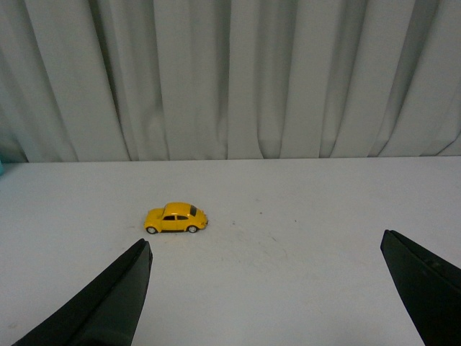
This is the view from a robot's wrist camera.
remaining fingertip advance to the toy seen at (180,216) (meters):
0.288
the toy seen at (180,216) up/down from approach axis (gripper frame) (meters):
0.215 down
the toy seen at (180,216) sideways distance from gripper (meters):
0.089 left
